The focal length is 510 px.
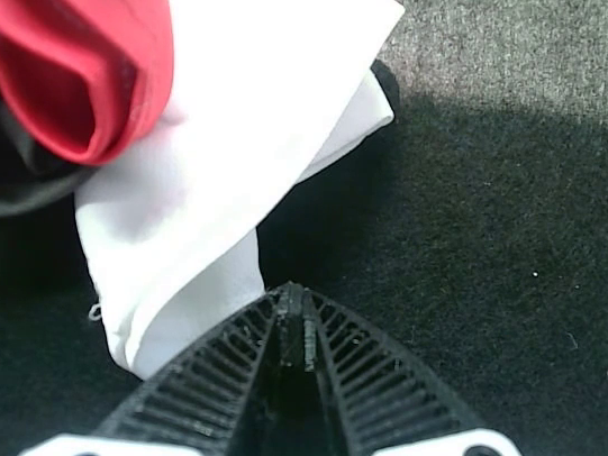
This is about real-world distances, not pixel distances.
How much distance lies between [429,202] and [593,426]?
0.248 ft

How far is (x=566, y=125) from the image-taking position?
0.150 m

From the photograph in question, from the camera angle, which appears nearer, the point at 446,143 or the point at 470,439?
the point at 470,439

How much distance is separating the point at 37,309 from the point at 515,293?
0.139 m

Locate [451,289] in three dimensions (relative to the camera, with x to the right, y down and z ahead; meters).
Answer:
(0.042, 0.018, 0.146)

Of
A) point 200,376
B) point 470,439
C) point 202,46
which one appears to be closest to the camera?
point 470,439

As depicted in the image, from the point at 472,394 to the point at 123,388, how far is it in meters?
0.099

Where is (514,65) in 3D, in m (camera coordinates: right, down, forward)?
(0.064, -0.049, 0.153)

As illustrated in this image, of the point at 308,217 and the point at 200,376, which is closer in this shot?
the point at 200,376

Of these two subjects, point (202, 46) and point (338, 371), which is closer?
point (338, 371)

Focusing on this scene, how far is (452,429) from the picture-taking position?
0.086m

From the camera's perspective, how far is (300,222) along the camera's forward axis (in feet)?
0.495

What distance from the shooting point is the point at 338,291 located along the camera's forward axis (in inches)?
5.82

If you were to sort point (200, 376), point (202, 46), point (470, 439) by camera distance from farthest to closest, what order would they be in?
point (202, 46), point (200, 376), point (470, 439)

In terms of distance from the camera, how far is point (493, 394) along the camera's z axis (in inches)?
5.58

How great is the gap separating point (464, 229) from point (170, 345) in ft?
0.287

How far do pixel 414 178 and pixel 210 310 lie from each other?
6.8 centimetres

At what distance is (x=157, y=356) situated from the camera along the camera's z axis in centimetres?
13.3

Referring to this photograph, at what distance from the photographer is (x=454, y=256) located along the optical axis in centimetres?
14.7

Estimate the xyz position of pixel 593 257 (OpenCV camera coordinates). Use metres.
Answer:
(0.083, 0.009, 0.145)

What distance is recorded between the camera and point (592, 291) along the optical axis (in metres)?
0.144

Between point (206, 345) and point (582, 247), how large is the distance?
0.357 feet

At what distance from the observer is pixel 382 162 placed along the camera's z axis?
152 mm
